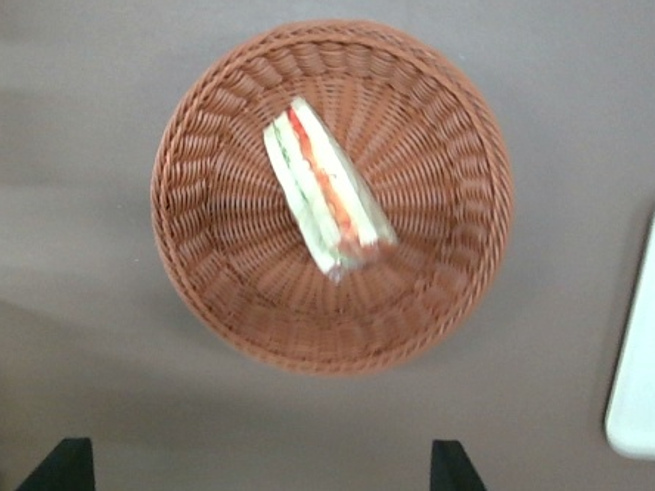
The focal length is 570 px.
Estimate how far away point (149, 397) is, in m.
0.584
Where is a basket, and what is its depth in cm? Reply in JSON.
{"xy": [219, 273], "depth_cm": 51.8}
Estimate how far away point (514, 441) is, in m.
0.580
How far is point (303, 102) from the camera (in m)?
0.456
